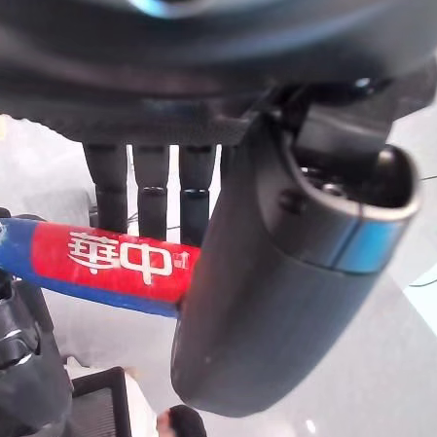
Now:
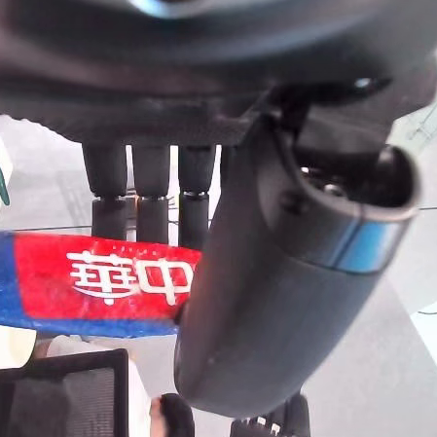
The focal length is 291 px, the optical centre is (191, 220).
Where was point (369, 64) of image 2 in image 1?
on the gripper
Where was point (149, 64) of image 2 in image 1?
on the gripper
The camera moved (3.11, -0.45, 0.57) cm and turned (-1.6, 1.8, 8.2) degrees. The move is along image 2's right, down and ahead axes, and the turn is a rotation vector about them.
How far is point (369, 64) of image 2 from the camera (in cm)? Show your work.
In image 1: it moves with the camera, so can't triangulate
Estimated depth ≈ 4.4 cm
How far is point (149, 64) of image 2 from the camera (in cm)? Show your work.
In image 1: it moves with the camera, so can't triangulate
Estimated depth ≈ 4.3 cm
